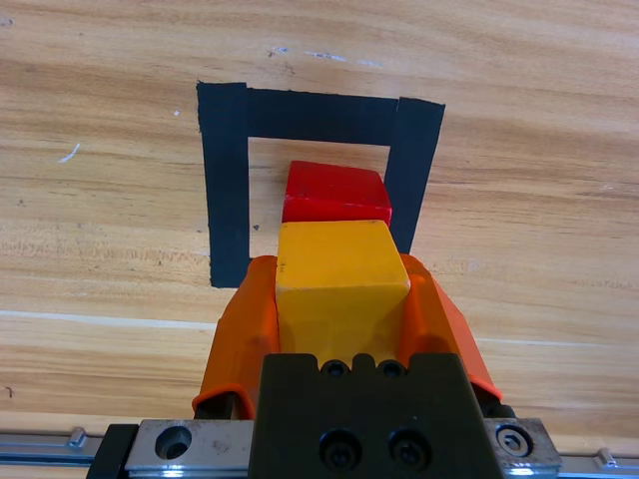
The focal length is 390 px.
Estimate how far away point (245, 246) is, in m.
0.198
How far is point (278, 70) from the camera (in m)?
0.155
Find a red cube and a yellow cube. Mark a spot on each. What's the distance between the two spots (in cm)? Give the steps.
Red cube: pixel (322, 192), depth ≈ 14.5 cm
Yellow cube: pixel (342, 284), depth ≈ 11.3 cm
Gap across the image ≈ 3.2 cm
Depth gap = 14.5 - 11.3 = 3.2 cm
Straight-line distance = √(gap across the image² + depth gap²) = √(3.2² + 3.2²) = 4.5 cm
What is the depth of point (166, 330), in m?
0.228
